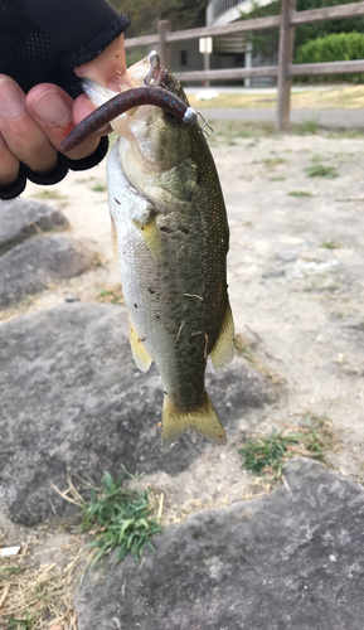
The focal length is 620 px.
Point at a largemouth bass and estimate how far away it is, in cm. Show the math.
Pixel: (170, 250)
Edge pixels: (147, 57), (197, 431)
Size in the image = √((197 - 147)² + (431 - 57)²) = 377 px
Actual size ≈ 20.7 cm
Depth = focal length × actual size / size in the image = 620 × 20.7 / 377 = 34.0 cm
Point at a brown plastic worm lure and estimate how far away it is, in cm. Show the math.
Pixel: (124, 107)
Edge pixels: (61, 144), (180, 98)
Size in the image = √((180 - 61)² + (144 - 98)²) = 128 px
Actual size ≈ 5.7 cm
Depth = focal length × actual size / size in the image = 620 × 5.7 / 128 = 27.6 cm
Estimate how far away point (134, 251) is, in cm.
34.1
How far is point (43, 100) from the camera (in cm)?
35.6
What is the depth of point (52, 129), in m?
0.370
